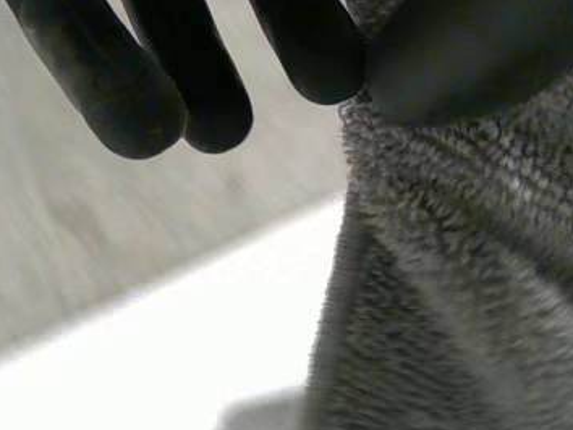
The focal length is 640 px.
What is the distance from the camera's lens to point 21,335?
2.098 ft

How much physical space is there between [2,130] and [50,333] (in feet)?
0.676

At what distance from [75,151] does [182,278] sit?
0.595 feet

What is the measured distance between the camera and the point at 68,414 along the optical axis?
53.7 cm

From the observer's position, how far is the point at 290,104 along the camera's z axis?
2.536ft

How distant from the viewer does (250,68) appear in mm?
739

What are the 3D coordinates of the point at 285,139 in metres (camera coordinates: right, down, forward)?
(0.000, -0.093, 0.773)

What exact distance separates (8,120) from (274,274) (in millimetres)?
307

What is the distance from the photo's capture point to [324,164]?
2.649 ft

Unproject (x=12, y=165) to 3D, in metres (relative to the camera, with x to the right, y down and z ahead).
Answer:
(-0.261, -0.048, 0.619)

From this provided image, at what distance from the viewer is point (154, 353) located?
1.949 feet

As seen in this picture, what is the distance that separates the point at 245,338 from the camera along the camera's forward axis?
0.570 m

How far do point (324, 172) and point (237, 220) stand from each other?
0.136 m

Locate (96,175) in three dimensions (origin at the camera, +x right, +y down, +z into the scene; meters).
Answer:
(-0.194, -0.042, 0.661)

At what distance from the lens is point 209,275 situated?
0.734 metres

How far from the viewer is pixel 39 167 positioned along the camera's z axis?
0.632m
